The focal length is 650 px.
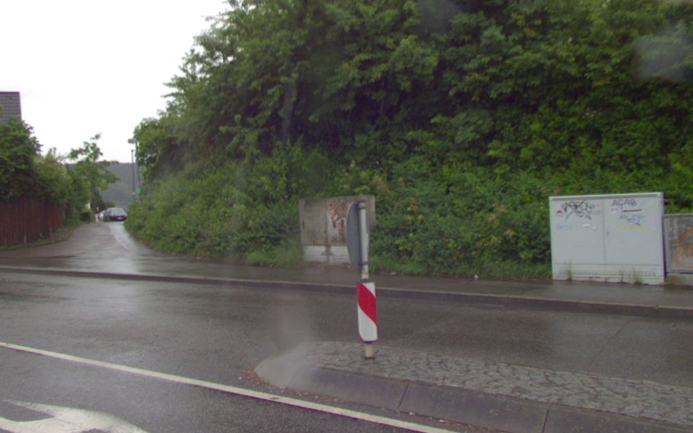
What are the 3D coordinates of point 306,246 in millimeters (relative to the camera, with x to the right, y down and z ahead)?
(-1002, 716, 15848)

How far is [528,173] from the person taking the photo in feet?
49.3

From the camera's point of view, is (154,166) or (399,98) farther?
(154,166)

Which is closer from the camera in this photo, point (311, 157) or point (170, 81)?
point (311, 157)

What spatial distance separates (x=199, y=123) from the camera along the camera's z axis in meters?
21.4

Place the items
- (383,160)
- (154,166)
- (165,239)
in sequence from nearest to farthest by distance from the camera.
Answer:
(383,160), (165,239), (154,166)

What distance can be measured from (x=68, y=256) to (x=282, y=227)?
8297 mm

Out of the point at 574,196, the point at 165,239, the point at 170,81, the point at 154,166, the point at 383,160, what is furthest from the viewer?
the point at 154,166

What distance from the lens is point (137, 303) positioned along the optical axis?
1057 centimetres

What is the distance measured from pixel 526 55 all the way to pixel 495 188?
115 inches

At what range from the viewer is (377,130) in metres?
18.2

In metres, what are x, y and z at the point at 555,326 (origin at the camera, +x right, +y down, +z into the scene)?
(3.85, 1.99, 12.79)

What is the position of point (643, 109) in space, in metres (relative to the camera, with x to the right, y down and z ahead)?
(6.40, -2.27, 15.06)

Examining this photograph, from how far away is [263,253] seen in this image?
16.1 metres

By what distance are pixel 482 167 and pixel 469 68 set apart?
229cm

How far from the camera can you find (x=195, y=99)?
21.7m

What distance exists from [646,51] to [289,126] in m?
8.88

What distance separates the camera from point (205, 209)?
19.4 m

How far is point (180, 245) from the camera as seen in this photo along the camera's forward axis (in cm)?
1846

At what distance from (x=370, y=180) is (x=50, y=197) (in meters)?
13.9

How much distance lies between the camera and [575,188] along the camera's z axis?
49.0ft

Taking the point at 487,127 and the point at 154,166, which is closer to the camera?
the point at 487,127

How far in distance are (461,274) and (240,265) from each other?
5.50 metres
